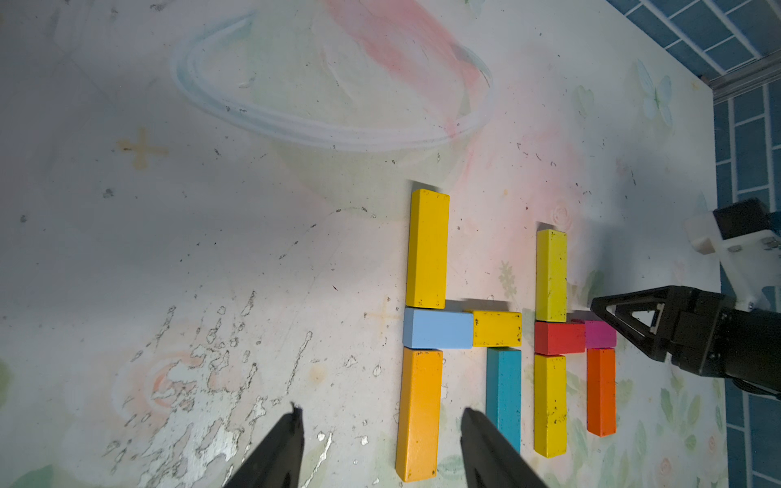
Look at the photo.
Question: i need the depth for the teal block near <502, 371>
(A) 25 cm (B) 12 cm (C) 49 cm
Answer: A

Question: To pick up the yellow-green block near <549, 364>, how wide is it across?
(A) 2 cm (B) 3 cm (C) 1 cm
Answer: B

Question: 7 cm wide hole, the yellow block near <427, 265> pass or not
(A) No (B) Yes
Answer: B

